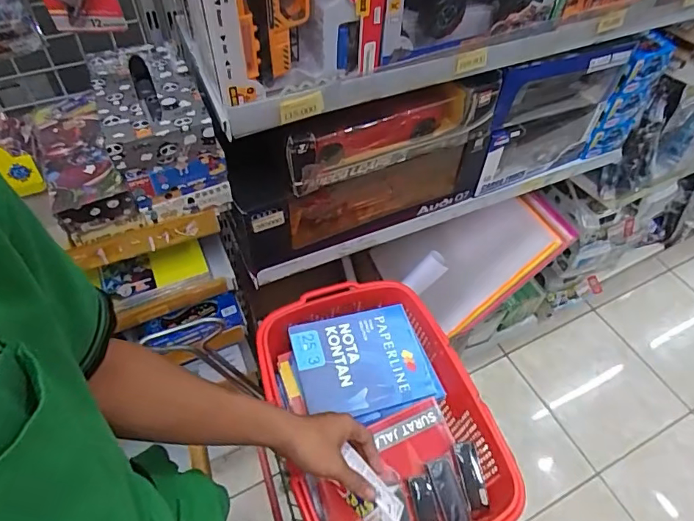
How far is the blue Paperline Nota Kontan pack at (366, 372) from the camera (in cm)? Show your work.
Edges: (300, 388), (425, 351)
Physical size: about 21.2 cm
Apparent size = sqrt((425 - 300)^2 + (388 - 351)^2) = 130 px
Focal length: about 470 px
Distance from the camera = focal length * physical size / apparent size = 470 * 21.2 / 130 = 76.6 cm
